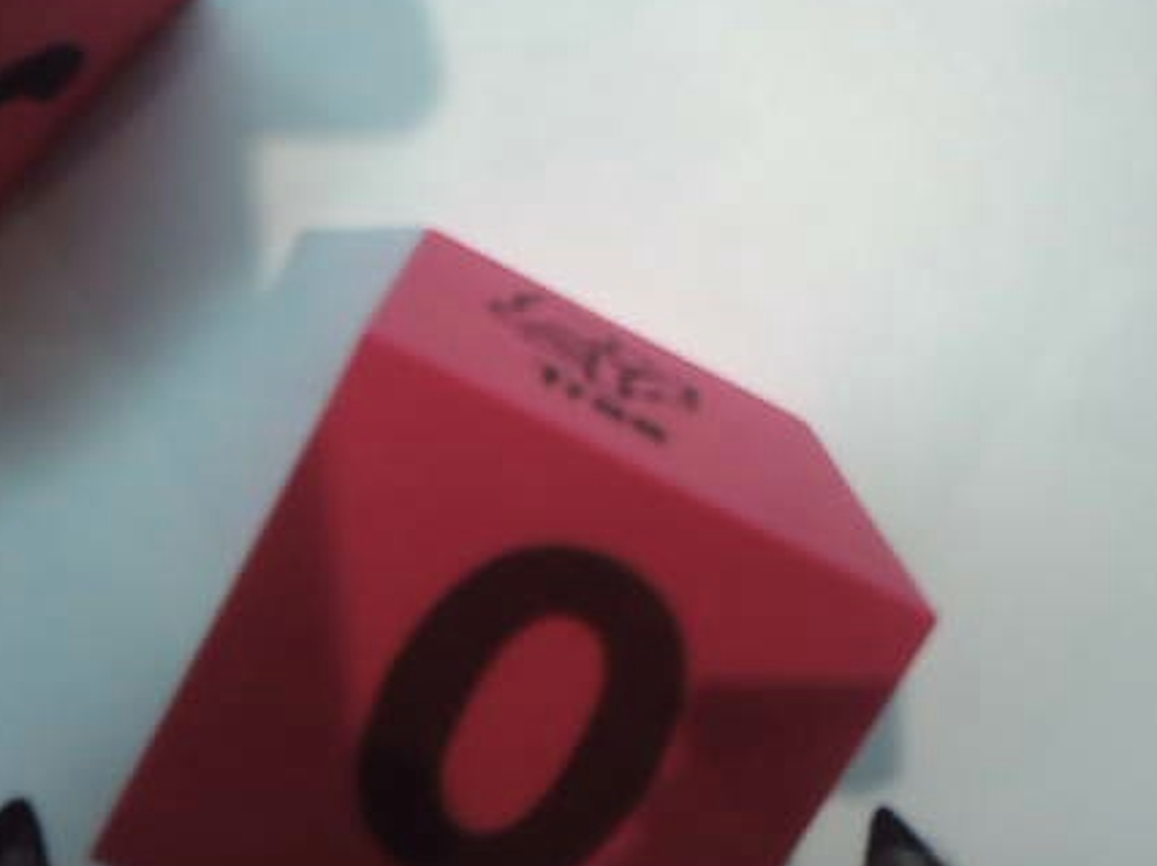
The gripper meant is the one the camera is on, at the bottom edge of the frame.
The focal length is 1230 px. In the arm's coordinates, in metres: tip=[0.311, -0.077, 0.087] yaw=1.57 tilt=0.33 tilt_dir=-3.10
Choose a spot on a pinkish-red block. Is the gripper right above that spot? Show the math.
Pinkish-red block: at (522, 655)
Where the gripper would land: (455, 818)
Offset right in the image ≈ 0.005 m
Offset up in the image ≈ 0.014 m
Image right, in the arm's axes = (cos(yaw), sin(yaw)) = (cos(1.57), sin(1.57)) = (0.001, 1.000)
Image up, in the arm's axes = (-sin(yaw), cos(yaw)) = (-1.000, 0.001)
Move = offset right × image right + offset up × image up = 0.005 × (0.001, 1.000) + 0.014 × (-1.000, 0.001) = (-0.014, 0.005) m
Target = tip + move = (0.311, -0.077) + (-0.014, 0.005) = (0.297, -0.072) m
Distance to move = √((-0.014)² + 0.005²) = 0.015 m
Lined up (within 0.02 m)? 0.015 < 0.02, so yes
